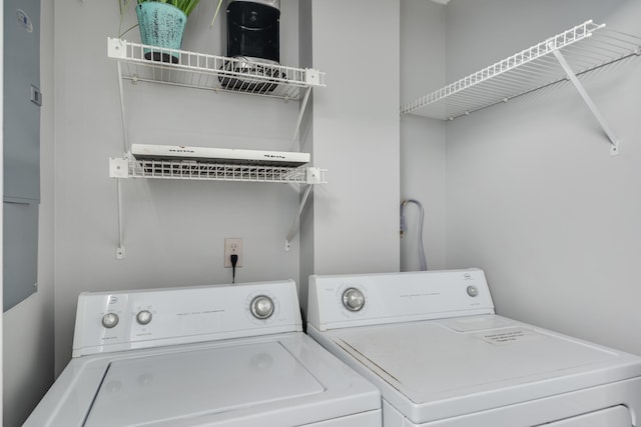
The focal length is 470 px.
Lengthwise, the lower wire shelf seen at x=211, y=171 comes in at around 0.6 m.
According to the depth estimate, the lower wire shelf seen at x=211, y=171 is 1.4 m from the camera.
